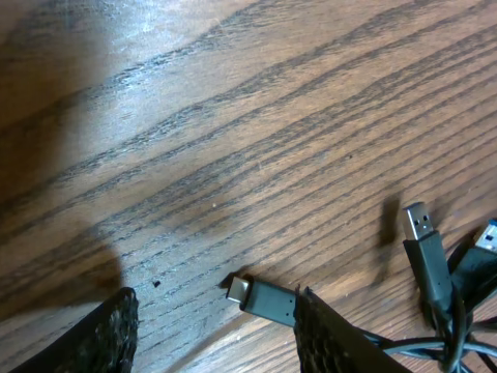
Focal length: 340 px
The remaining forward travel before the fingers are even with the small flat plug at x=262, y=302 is 0.8 inches.
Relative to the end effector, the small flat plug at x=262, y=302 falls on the right.
